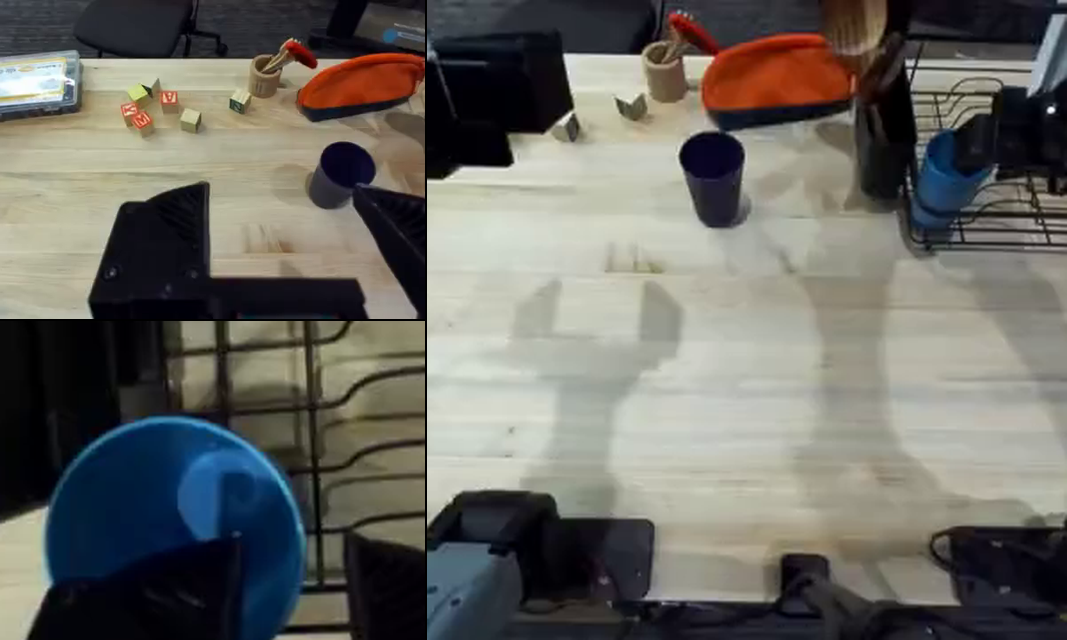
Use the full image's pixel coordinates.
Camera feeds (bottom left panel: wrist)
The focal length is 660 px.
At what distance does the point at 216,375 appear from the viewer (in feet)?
0.987

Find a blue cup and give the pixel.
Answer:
[174,529]

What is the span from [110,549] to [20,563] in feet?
0.386

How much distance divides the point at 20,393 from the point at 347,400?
0.471 ft

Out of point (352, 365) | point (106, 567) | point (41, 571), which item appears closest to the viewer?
point (106, 567)

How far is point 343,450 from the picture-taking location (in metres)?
0.295

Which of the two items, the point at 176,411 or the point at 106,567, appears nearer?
the point at 106,567

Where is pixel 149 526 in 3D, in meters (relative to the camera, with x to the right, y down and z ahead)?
(-0.023, 0.018, 0.254)

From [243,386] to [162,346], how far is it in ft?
0.134

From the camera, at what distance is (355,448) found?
29.5cm

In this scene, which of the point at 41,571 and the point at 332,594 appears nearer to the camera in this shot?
the point at 332,594

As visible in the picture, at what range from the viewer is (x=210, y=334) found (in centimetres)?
29.9

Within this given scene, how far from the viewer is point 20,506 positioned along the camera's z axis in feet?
0.666

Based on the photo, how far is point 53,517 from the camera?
0.637ft

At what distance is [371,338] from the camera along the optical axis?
0.946ft

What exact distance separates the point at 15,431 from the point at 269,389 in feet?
0.430

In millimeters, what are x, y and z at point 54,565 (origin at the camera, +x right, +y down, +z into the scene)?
(-45, 25, 196)

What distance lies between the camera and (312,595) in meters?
0.306
